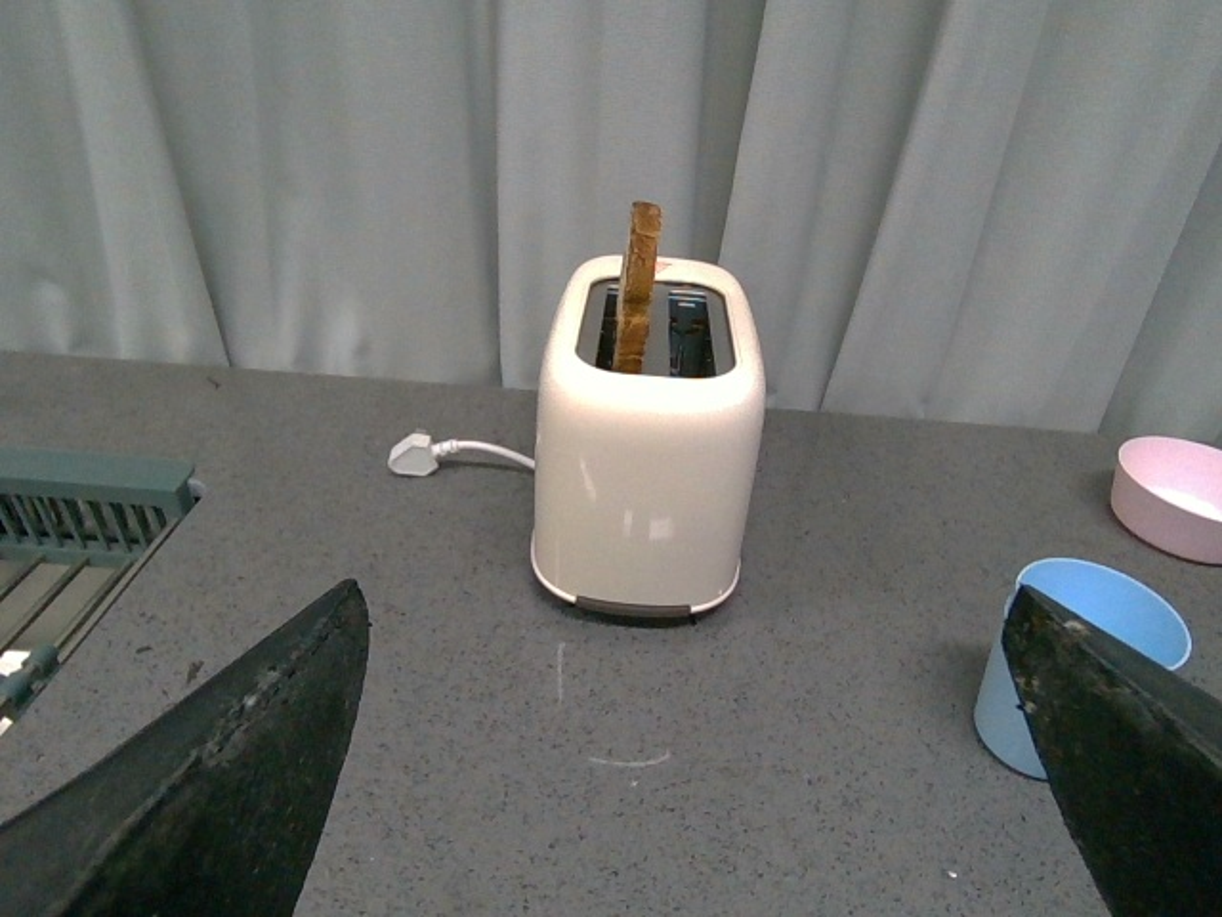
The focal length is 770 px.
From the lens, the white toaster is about 41.8 cm away.
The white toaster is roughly 12.3 cm across.
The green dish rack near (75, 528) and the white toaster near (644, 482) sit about 48.4 cm from each other.
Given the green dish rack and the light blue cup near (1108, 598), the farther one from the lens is the green dish rack.
